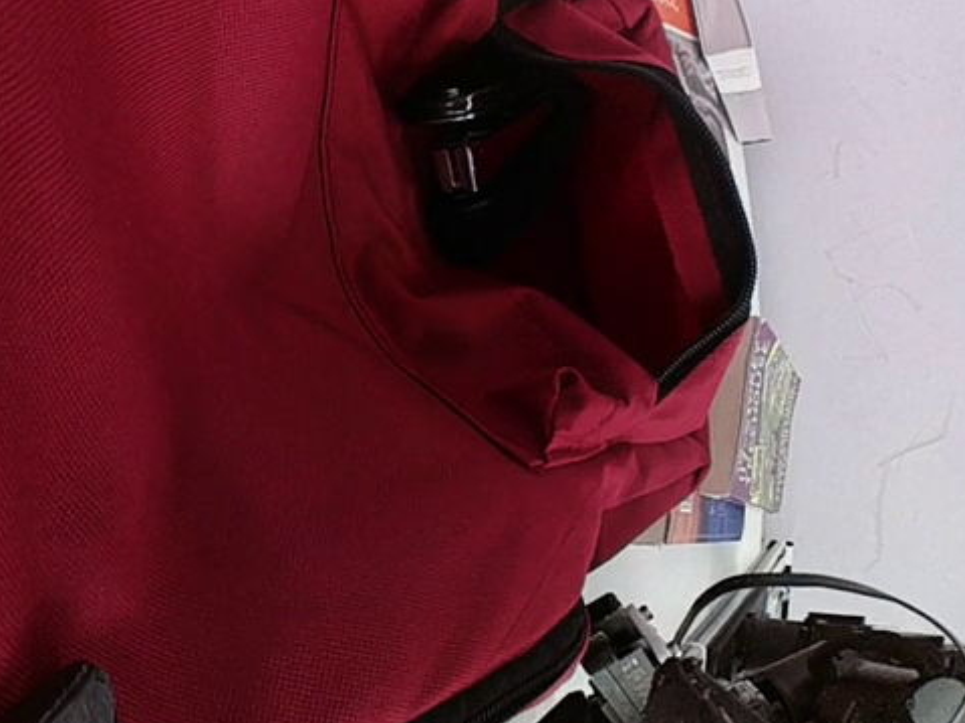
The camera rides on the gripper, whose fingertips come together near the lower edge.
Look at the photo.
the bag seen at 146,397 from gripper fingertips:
6.6 centimetres
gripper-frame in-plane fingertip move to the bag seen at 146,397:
left: 4.4 centimetres, then up: 3.0 centimetres
